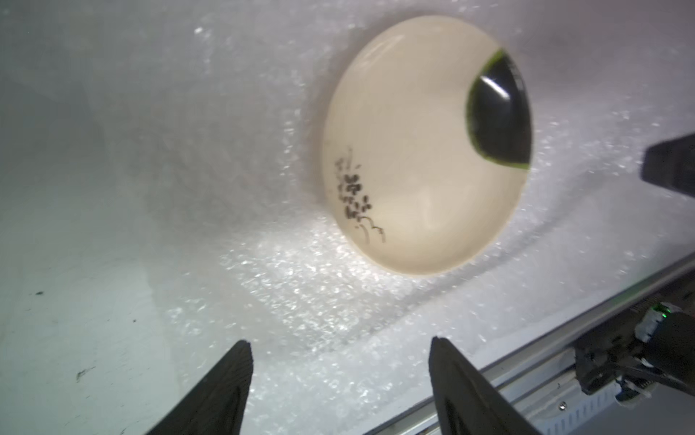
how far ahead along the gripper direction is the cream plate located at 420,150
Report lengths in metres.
about 0.111 m
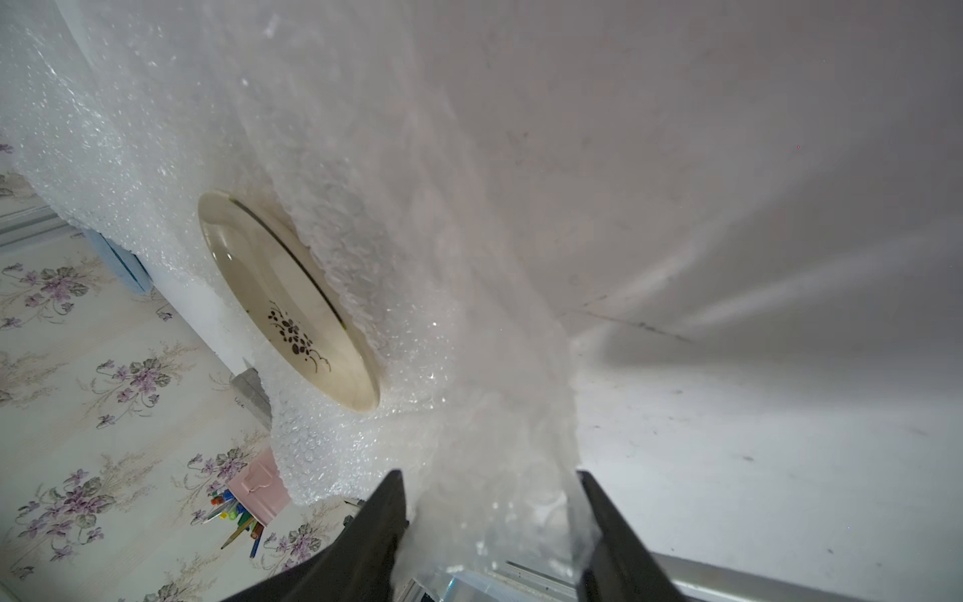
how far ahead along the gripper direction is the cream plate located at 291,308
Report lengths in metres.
about 0.147 m
